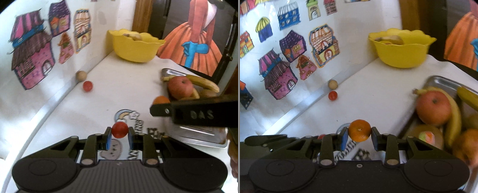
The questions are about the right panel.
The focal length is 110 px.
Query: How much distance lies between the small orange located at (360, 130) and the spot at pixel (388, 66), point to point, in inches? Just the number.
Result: 11.7
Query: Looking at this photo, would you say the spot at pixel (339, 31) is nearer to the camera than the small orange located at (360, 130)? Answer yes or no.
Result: No.
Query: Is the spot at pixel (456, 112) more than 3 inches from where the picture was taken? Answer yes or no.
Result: Yes.
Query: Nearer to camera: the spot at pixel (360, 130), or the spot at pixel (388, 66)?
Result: spot at pixel (360, 130)
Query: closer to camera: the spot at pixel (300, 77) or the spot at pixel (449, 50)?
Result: spot at pixel (300, 77)
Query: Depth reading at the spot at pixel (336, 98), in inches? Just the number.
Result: 11.6
